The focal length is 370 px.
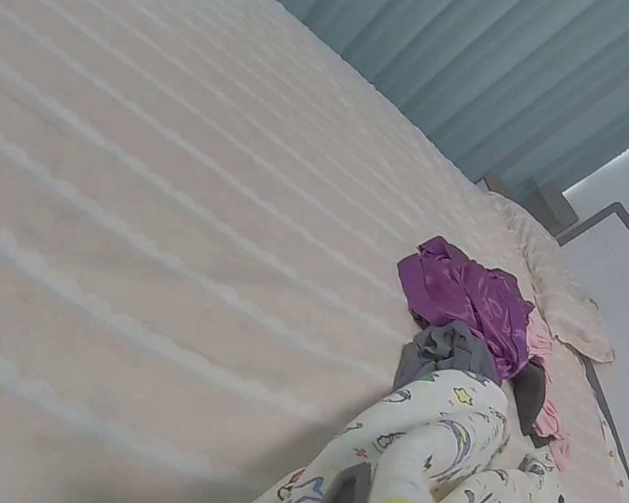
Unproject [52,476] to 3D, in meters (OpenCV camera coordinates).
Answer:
(-0.160, 0.127, 0.174)

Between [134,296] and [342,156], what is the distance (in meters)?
0.50

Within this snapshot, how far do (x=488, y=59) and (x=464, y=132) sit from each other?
0.36m

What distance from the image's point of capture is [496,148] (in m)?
1.65

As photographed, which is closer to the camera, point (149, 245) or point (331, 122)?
point (149, 245)

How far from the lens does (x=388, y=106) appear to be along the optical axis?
1.16 m

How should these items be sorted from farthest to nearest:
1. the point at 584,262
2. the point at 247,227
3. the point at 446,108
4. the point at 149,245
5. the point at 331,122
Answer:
the point at 446,108, the point at 584,262, the point at 331,122, the point at 247,227, the point at 149,245

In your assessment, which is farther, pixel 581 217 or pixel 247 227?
pixel 581 217

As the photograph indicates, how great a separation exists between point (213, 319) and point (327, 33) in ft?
4.80

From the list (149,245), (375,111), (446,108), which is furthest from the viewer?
(446,108)

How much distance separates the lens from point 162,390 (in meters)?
0.25

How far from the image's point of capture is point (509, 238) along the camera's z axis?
1184mm

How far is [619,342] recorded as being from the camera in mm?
1013

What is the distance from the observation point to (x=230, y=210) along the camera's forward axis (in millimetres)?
410

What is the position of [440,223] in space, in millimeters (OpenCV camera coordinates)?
(291, -67, 833)

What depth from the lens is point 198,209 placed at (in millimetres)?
379

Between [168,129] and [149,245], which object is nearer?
[149,245]

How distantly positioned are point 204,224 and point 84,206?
0.383 ft

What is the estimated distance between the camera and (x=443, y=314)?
488mm

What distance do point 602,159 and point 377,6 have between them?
4.348ft

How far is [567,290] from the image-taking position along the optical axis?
103.8cm

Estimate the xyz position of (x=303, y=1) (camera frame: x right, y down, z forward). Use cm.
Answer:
(-7.0, -99.4, 134.0)

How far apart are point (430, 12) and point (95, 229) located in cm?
150.2
